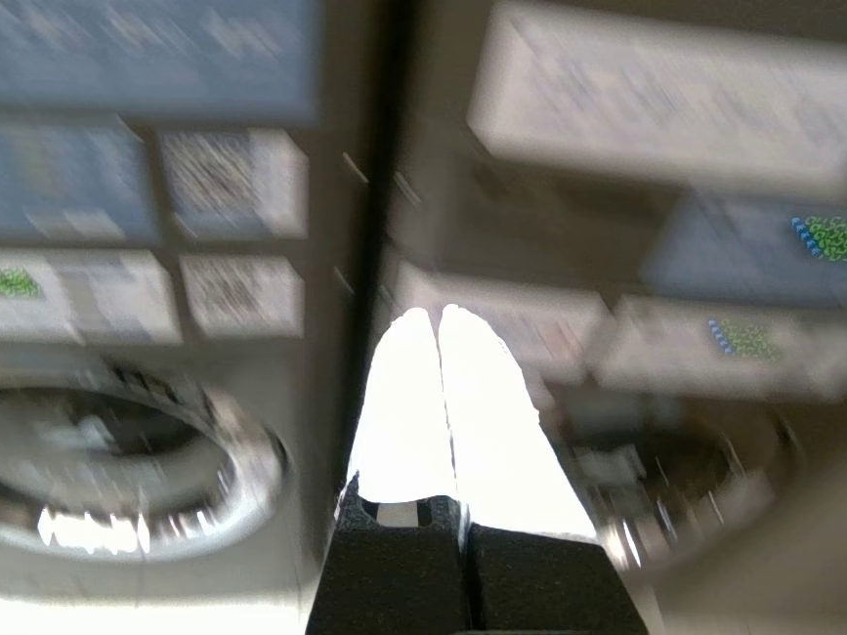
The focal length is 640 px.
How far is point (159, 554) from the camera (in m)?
1.078
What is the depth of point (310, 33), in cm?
42.5
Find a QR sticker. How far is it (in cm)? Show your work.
Location: (244, 289)
Opposite edges: (186, 295), (301, 296)
Apparent size = √((301 − 186)² + (296 − 295)²) = 115 px
Physical size ≈ 11.0 cm
Depth = focal length × physical size / apparent size = 640 × 11.0 / 115 = 61.2 cm
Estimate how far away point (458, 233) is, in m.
0.544
